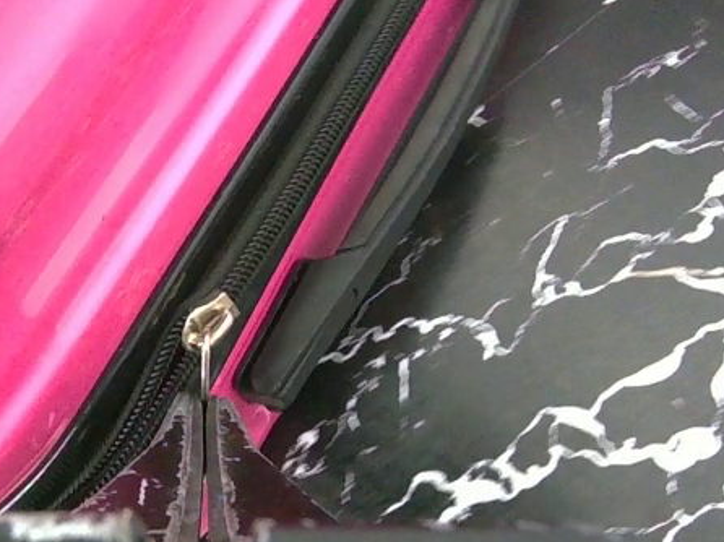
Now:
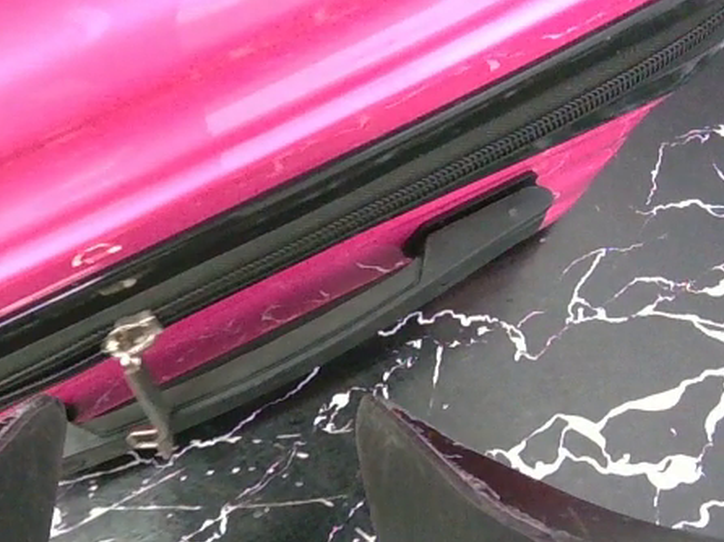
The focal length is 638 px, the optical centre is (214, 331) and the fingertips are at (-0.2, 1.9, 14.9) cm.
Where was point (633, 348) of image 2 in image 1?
[615, 318]
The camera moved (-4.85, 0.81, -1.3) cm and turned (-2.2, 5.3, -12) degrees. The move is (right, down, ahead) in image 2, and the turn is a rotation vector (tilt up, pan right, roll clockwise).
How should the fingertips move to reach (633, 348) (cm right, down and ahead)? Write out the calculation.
In image 1: (615, 318)
Lens distortion: small
Corrected for the turn = (615, 318) rotated by (2.2, -5.3, 12) degrees = (534, 368)
Parallax in x = 534 - 633 = -99 px
Pixels from centre = 534 - 214 = 320 px
Depth = (focal length * move right - pixels from centre * move ahead) / parallax = (638 * (-4.85) - 320 * (-1.3)) / (-99) = (-3094.3 - (-416)) / (-99) = -2678.3 / (-99) = 27.1 cm
Right of the camera ≈ 18.1 cm
Down from the camera ≈ 0.7 cm
Offset = (right, down, depth) - fingertips = (18.1, 0.7, 27.1) - (-0.2, 1.9, 14.9) = (18.3, -1.2, 12.2) cm
Would the fingertips close on that exact spot? no
